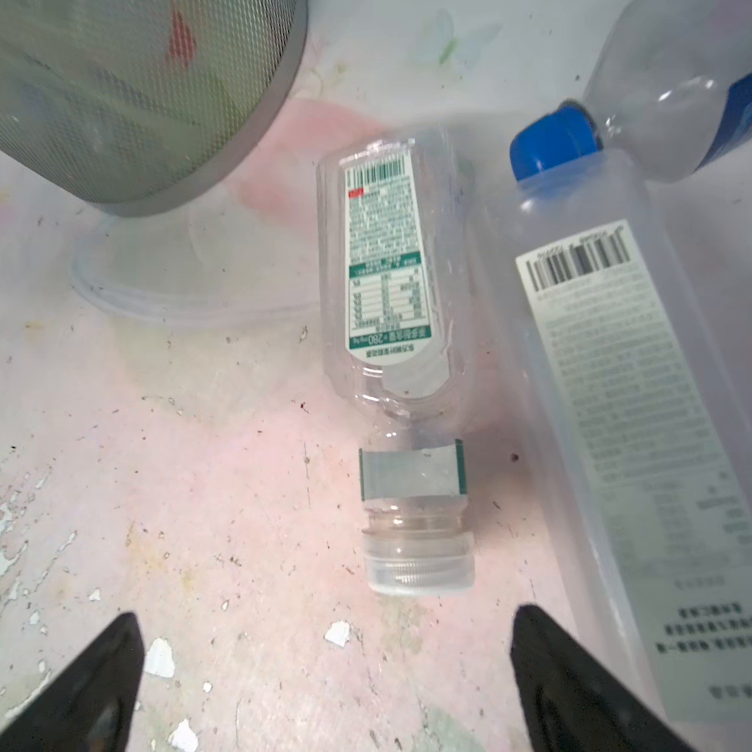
Q: If a spotlight sweeping sideways lit the blue cap located at [559, 139] first and then the frosted plastic bottle located at [723, 52], which way was it moving, right or left?
A: right
Q: Would the right arm have the shorter reach to the blue cap located at [559, 139], if arms stood at the photo's left and right edges?
A: yes
